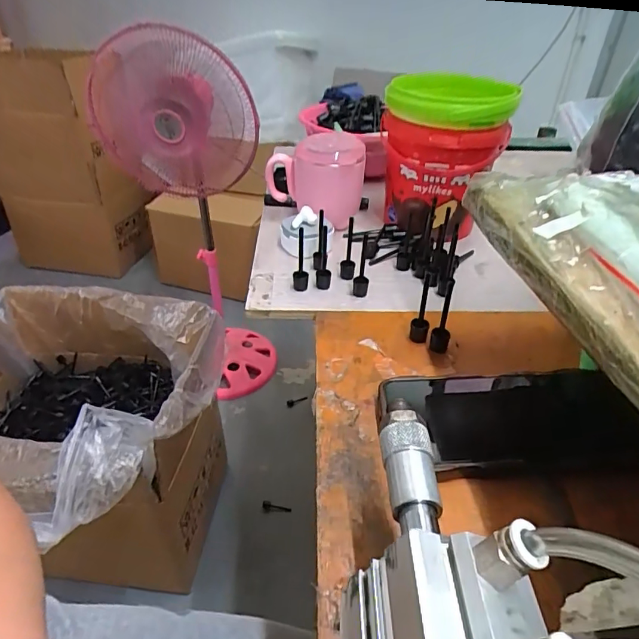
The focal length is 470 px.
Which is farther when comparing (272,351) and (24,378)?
(272,351)

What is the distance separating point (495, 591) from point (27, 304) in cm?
102.8

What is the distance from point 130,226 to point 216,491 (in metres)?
1.186

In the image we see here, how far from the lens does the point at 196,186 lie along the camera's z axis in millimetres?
1008

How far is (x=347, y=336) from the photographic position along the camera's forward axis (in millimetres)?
395

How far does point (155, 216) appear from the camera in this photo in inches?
61.50

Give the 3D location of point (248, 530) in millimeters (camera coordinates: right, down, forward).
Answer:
(-151, 450, 1008)

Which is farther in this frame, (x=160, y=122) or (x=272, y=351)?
(x=272, y=351)

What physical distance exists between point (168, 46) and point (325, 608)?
0.986m

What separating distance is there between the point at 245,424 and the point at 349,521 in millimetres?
1014

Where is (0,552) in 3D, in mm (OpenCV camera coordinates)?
(-148, 108, 219)

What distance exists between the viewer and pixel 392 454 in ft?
0.713

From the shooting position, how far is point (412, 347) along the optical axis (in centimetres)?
38.6

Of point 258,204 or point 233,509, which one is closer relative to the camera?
point 233,509

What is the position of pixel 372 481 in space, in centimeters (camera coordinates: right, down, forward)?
(3.2, 9.8, 28.6)

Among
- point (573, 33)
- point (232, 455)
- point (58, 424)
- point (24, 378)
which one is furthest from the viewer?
point (573, 33)

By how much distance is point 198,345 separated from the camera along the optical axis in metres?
0.845

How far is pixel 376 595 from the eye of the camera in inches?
6.61

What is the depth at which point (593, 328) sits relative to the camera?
19.8cm

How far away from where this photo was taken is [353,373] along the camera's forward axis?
361 mm

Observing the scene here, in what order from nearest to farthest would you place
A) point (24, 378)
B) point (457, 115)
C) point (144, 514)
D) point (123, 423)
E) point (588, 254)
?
point (588, 254) → point (457, 115) → point (123, 423) → point (144, 514) → point (24, 378)

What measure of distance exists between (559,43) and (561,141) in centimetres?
70.5

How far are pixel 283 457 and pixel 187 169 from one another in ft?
2.332
